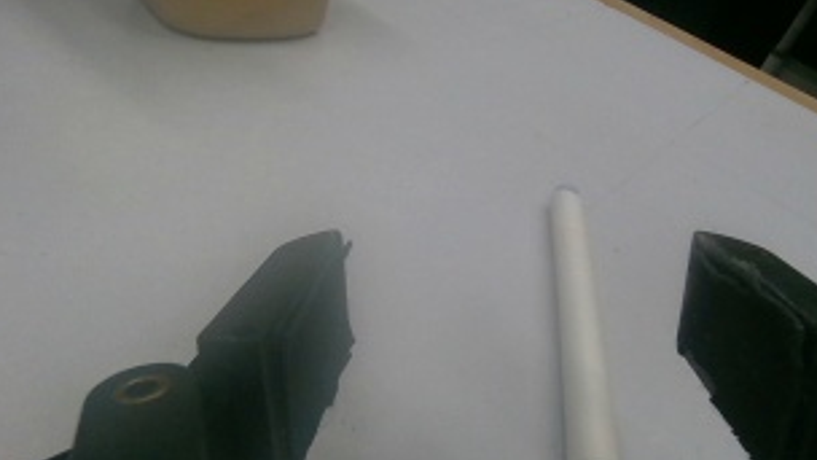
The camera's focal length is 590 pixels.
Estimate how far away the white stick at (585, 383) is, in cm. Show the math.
Physical size ≈ 1.3 cm
Endpoints: (564, 385), (609, 382)
Size in pixels = √((609 - 564)² + (385 - 382)²) = 45 px
Distance from the camera = focal length · physical size / size in pixels = 590 · 1.3 / 45 = 17.0 cm
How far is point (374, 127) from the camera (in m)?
0.24
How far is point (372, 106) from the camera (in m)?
0.25
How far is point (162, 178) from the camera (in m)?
0.19
